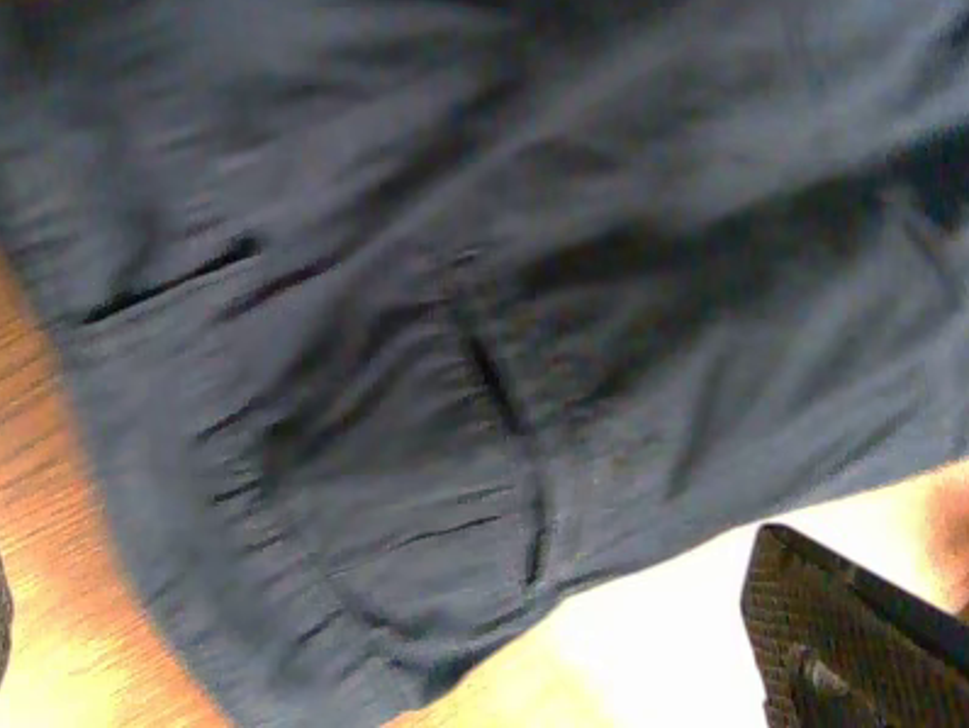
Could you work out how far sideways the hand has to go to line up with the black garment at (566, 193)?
right: 5.3 cm
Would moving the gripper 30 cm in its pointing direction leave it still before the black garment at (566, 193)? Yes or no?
no
